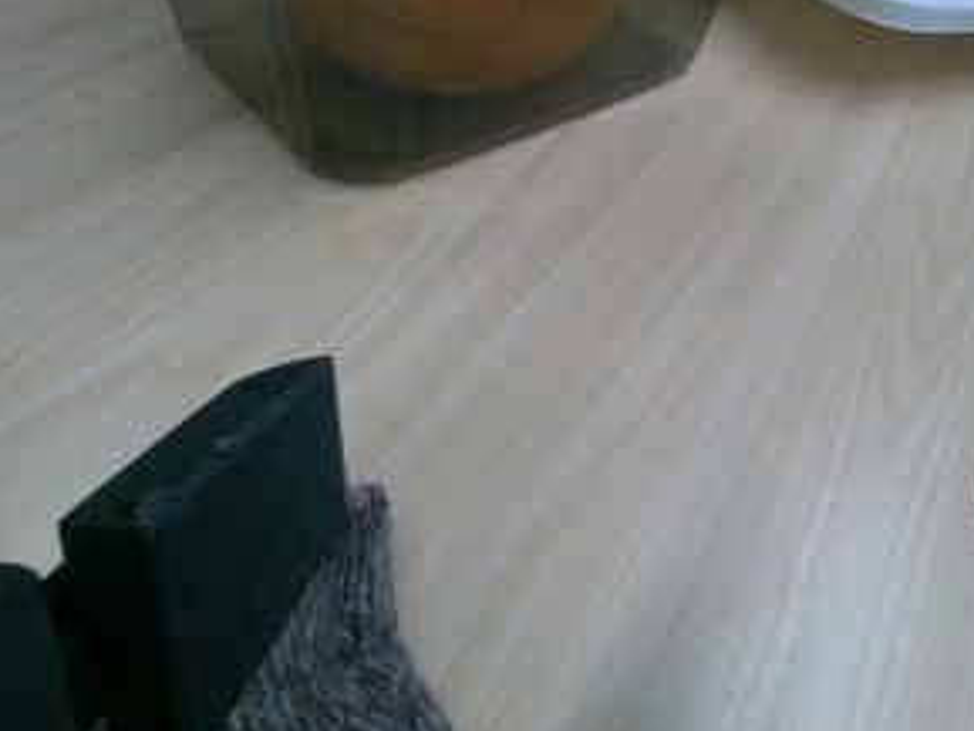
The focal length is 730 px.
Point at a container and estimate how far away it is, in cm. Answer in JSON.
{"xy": [409, 48], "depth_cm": 22.1}
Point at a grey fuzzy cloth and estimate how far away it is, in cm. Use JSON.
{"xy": [338, 692], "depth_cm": 13.8}
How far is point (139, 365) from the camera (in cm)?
19.0
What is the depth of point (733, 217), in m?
0.28
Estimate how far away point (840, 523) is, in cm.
19.7
